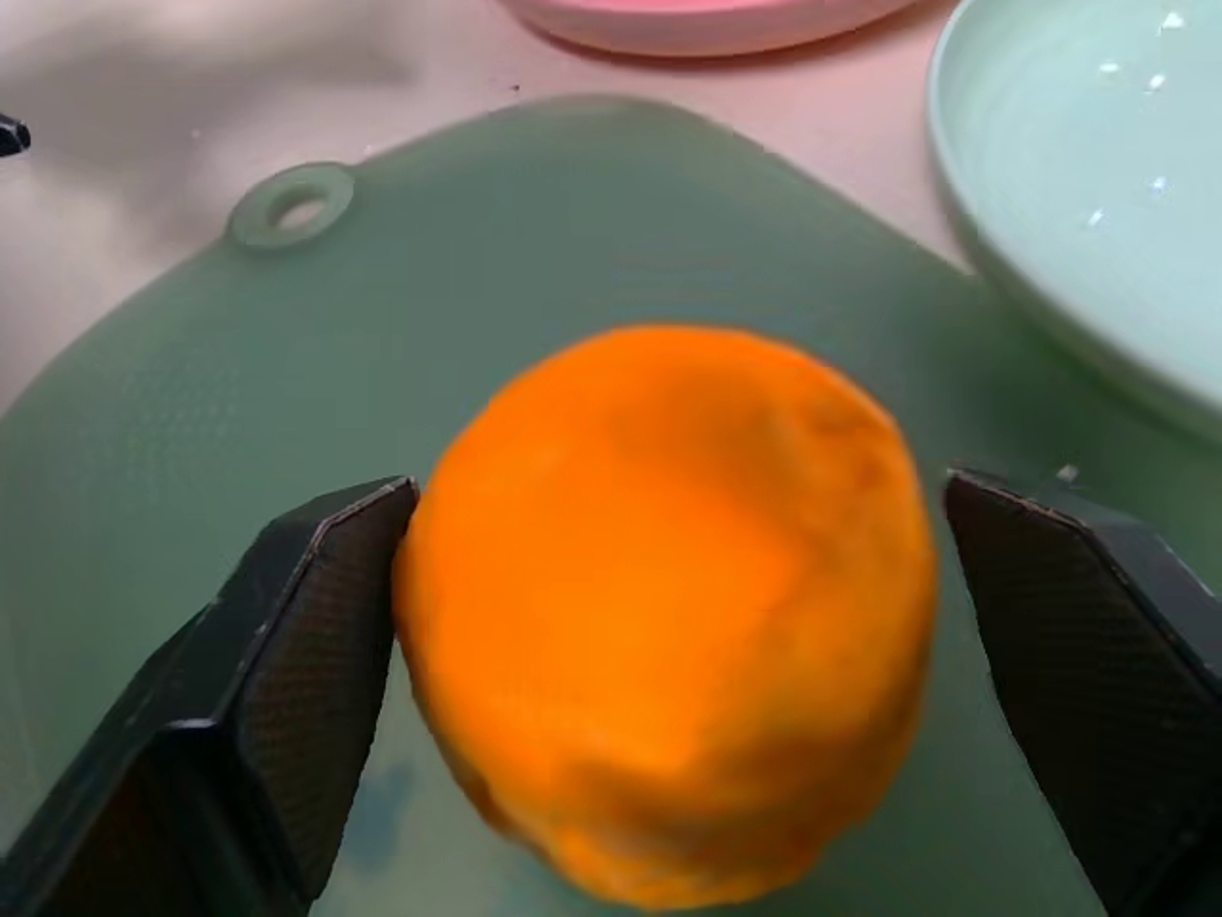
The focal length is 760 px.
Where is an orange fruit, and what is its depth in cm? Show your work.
Pixel: (663, 564)
Edges: (398, 618), (932, 618)
Apparent size = 932 - 398 = 534 px
Physical size ~ 5.4 cm
Distance = focal length * physical size / apparent size = 760 * 5.4 / 534 = 7.7 cm
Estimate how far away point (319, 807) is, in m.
0.067
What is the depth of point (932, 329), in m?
0.153
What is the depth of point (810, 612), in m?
0.068
